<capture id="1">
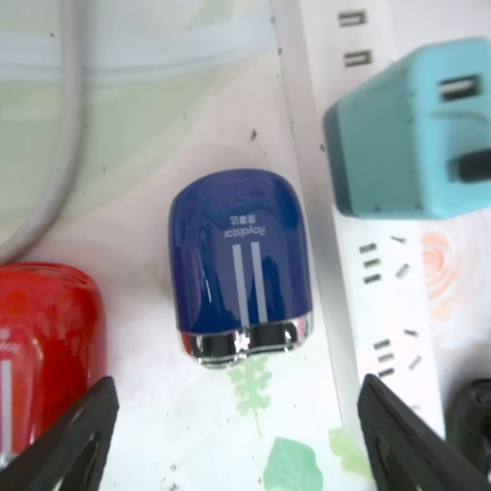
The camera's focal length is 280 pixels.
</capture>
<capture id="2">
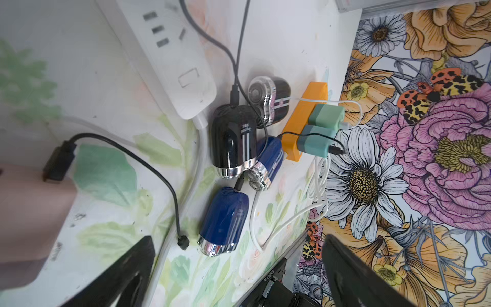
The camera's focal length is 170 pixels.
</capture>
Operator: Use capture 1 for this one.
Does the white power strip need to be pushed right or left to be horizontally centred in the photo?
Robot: left
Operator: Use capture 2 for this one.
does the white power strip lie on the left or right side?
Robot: left
